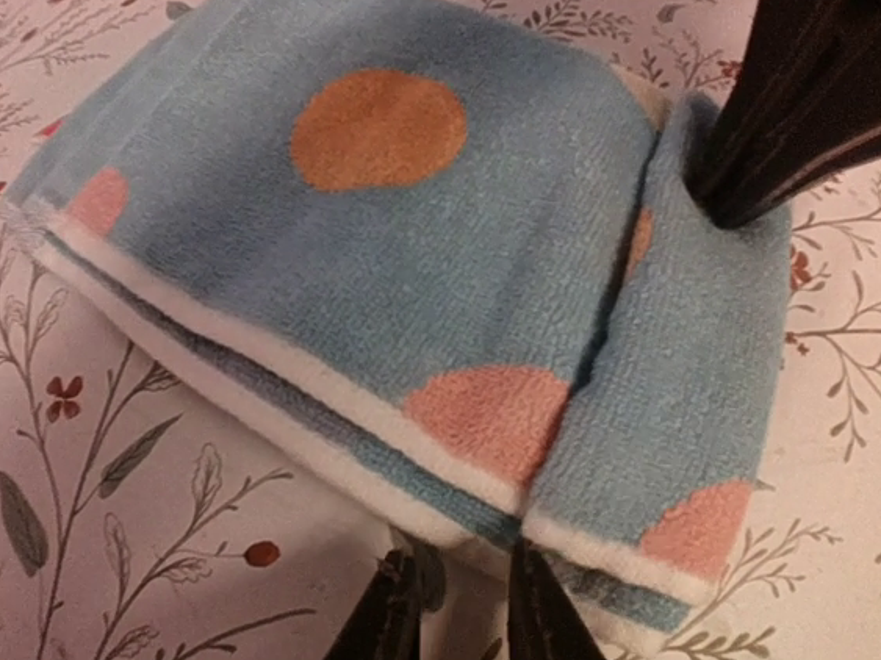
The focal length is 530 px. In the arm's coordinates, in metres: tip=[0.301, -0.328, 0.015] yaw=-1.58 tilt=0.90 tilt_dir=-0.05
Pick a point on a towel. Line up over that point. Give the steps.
Towel: pixel (395, 222)
Where the gripper would land: (461, 568)
Gap right in the picture ≈ -0.016 m
Gap up in the picture ≈ 0.075 m
Picture right, in the arm's axes = (cos(yaw), sin(yaw)) = (cos(-1.58), sin(-1.58)) = (-0.009, -1.000)
Picture up, in the arm's axes = (-sin(yaw), cos(yaw)) = (1.000, -0.009)
Move = gap right × picture right + gap up × picture up = -0.016 × (-0.009, -1.000) + 0.075 × (1.000, -0.009) = (0.075, 0.015) m
Goal = tip + move = (0.301, -0.328) + (0.075, 0.015) = (0.376, -0.313) m
Distance to move = √(0.075² + 0.015²) = 0.076 m
Lined up before moving (within 0.02 m)? 0.076 ≥ 0.02, so no
